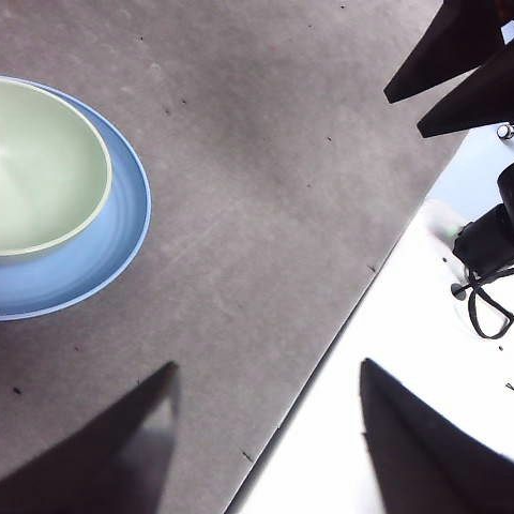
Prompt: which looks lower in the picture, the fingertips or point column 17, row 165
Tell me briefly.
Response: In the picture, the fingertips appear lower than point column 17, row 165.

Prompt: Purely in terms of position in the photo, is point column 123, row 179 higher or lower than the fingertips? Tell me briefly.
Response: Point column 123, row 179 is higher in the photo.

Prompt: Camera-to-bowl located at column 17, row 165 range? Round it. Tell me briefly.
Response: It's roughly 34 cm from the lens.

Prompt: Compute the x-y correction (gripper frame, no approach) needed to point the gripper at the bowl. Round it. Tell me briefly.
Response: Shift it 18 cm left and 1 cm up.

